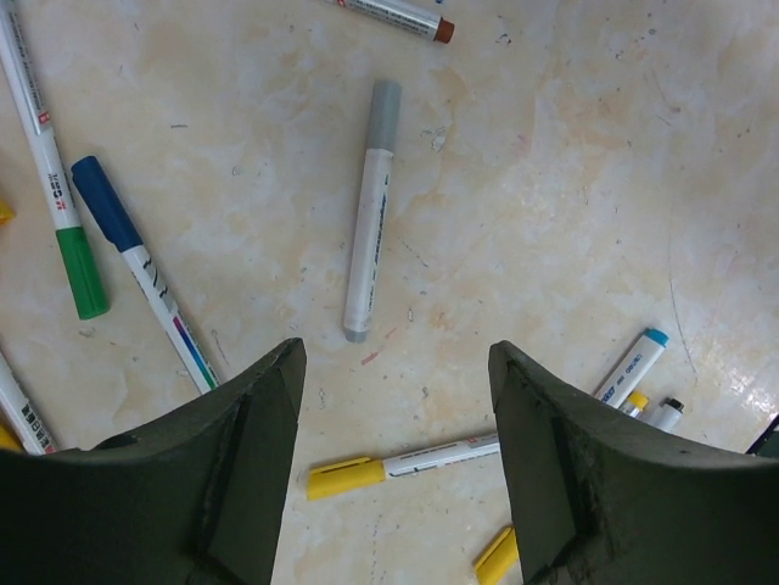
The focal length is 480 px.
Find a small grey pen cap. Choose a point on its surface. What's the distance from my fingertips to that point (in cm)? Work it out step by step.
Where the fingertips would meet: at (398, 354), depth: about 14.9 cm
Small grey pen cap: at (385, 106), depth: about 22.1 cm
Forward = object depth - fingertip depth = 22.1 - 14.9 = 7.2 cm
Right of the fingertips: about -0.6 cm
Down from the fingertips: about -10.6 cm
Distance = sqrt(forward^2 + right^2 + down^2) = sqrt(7.2^2 + (-0.6)^2 + (-10.6)^2) = 12.8 cm
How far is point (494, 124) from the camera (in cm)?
23.3
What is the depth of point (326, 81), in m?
0.219
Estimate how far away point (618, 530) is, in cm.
6.3
